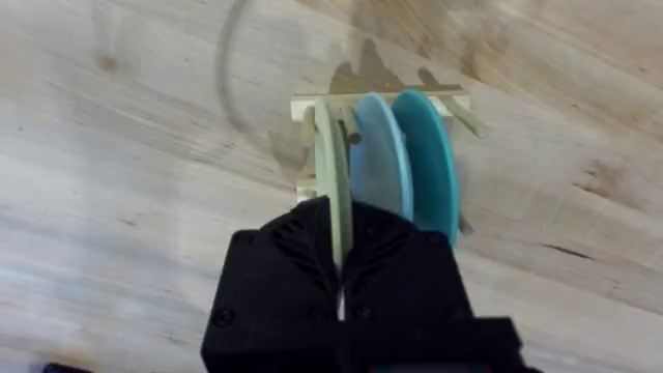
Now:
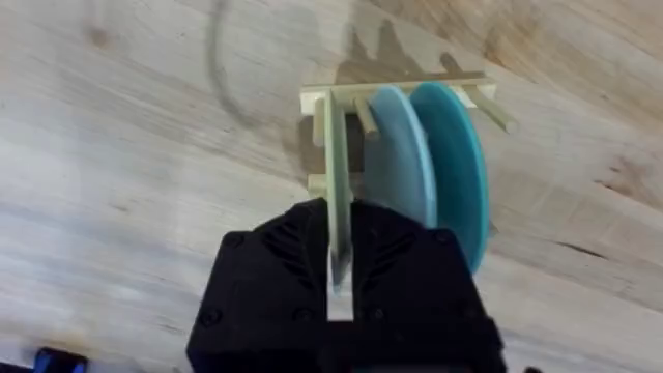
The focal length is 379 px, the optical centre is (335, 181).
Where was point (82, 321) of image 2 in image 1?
[89, 335]
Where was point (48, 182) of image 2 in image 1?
[60, 199]
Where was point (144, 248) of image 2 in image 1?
[149, 260]
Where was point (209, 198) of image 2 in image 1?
[211, 210]
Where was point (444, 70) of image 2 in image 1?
[422, 83]
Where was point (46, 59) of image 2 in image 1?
[61, 85]
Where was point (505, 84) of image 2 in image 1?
[480, 95]
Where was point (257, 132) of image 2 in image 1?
[255, 146]
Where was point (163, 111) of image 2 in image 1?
[168, 129]
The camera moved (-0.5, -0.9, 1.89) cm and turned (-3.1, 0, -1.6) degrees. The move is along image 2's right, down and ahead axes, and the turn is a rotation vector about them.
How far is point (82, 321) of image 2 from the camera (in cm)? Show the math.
In image 1: (89, 335)
Lens distortion: small
Without the rotation = (89, 335) rotated by (3.1, 0, 1.6) degrees = (90, 305)
Parallax in y = 305 - 321 = -16 px
Pixels from centre = 305 - 181 = 124 px
Depth = (focal length * move down - pixels from centre * move ahead) / parallax = (379 * (-0.9) - 124 * 1.89) / (-16) = (-341.1 - 234.36) / (-16) = -575.46 / (-16) = 36.0 cm
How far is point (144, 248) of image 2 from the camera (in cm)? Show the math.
In image 1: (149, 260)
Lens distortion: small
Without the rotation = (149, 260) rotated by (3.1, 0, 1.6) degrees = (149, 234)
Parallax in y = 234 - 248 = -14 px
Pixels from centre = 234 - 181 = 53 px
Depth = (focal length * move down - pixels from centre * move ahead) / parallax = (379 * (-0.9) - 53 * 1.89) / (-14) = (-341.1 - 100.17) / (-14) = -441.27 / (-14) = 31.5 cm
